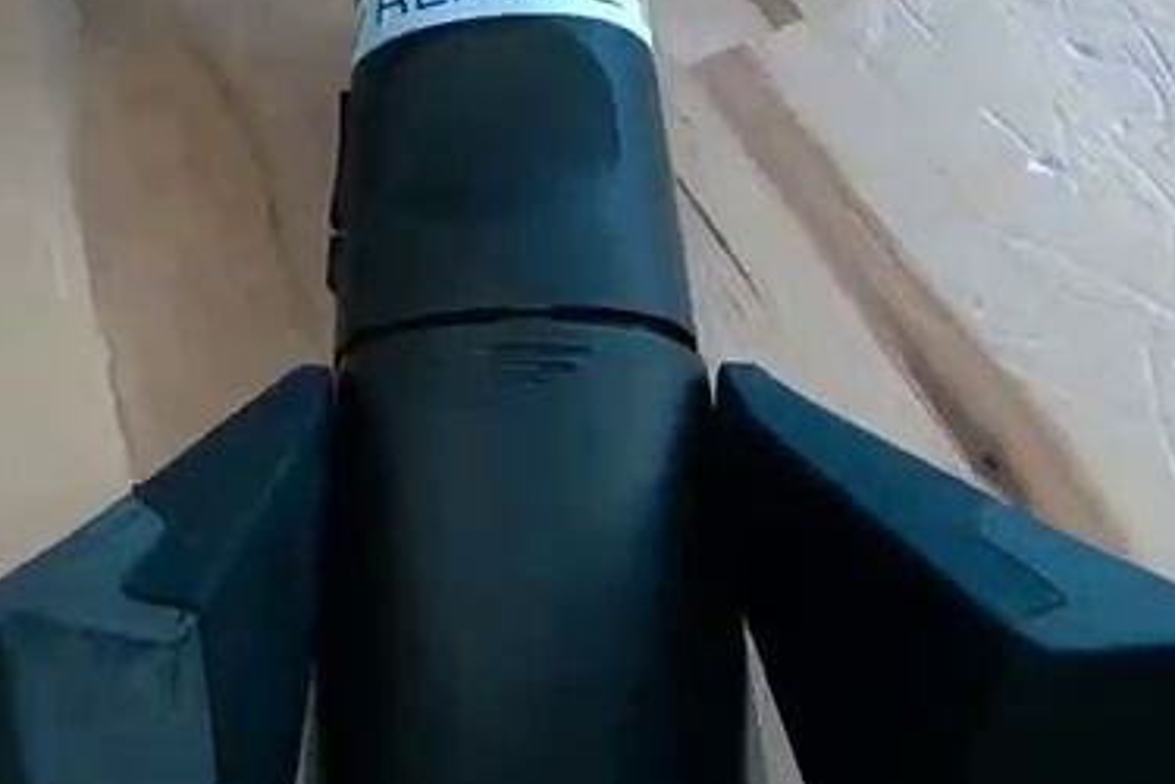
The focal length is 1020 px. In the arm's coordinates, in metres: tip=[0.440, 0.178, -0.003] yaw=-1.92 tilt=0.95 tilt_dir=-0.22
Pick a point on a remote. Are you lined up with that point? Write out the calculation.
Remote: at (499, 243)
Where the gripper would land, going straight down: (553, 418)
Gap right in the picture: about -0.004 m
Gap up in the picture: about 0.013 m
Picture right, in the arm's axes = (cos(yaw), sin(yaw)) = (cos(-1.92), sin(-1.92)) = (-0.342, -0.940)
Picture up, in the arm's axes = (-sin(yaw), cos(yaw)) = (0.940, -0.342)
Move = gap right * picture right + gap up * picture up = -0.004 * (-0.342, -0.940) + 0.013 * (0.940, -0.342) = (0.014, -0.001) m
Goal = tip + move = (0.440, 0.178) + (0.014, -0.001) = (0.454, 0.177) m
Distance to move = sqrt(0.014^2 + (-0.001)^2) = 0.014 m
Lined up (within 0.02 m)? 0.014 < 0.02, so yes
